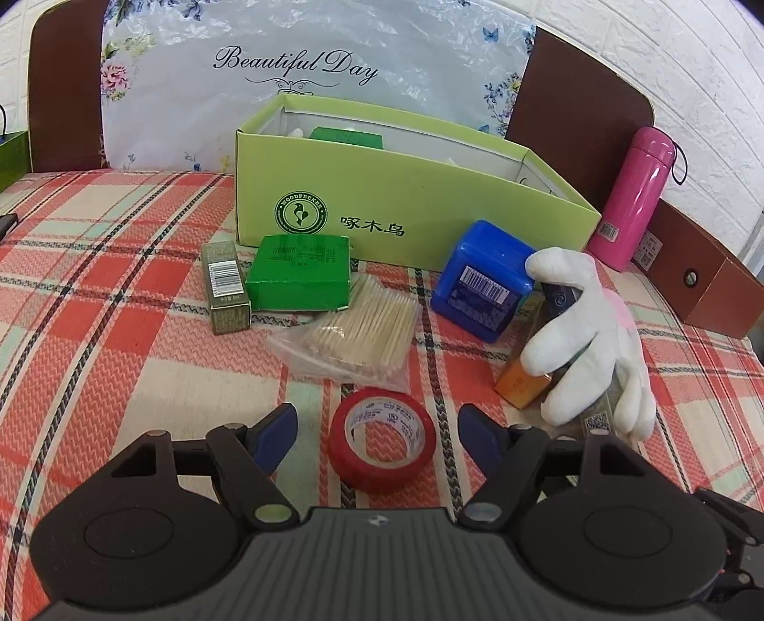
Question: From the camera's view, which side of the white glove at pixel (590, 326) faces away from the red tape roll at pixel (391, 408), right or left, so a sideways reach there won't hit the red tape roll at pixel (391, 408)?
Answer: right

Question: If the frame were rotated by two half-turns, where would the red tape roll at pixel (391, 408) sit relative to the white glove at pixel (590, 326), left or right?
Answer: left

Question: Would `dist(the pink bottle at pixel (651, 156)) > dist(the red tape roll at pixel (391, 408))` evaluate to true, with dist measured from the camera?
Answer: yes

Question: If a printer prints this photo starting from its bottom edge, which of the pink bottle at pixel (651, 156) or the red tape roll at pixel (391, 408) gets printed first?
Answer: the red tape roll

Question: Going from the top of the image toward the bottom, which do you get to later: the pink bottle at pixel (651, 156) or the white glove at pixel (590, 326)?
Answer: the white glove

